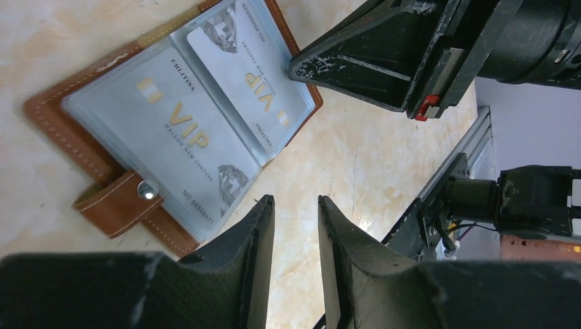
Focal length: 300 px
which way from the gripper is the card holder at (112, 205) in the image, left or right?
=> Left.
Which side of the frame should the shiny metal snap at (148, 191) be slid toward to align with the gripper?
=> Right.
